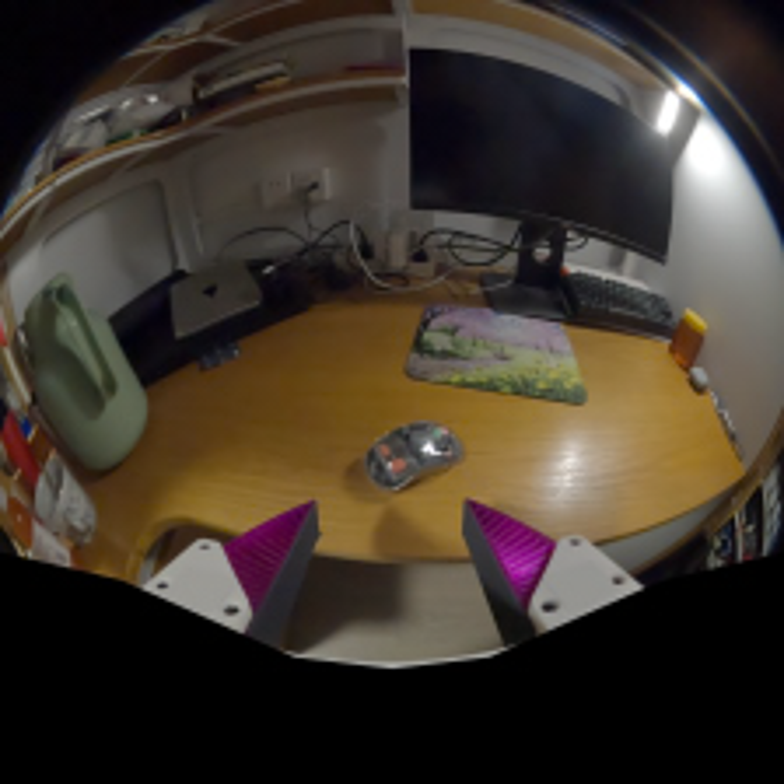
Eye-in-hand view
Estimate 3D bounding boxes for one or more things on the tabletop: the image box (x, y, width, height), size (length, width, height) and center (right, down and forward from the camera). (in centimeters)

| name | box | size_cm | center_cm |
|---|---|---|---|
| transparent computer mouse | [364, 420, 102, 70] | [9.6, 4.9, 3.4] | [2.3, 6.4, 30.1] |

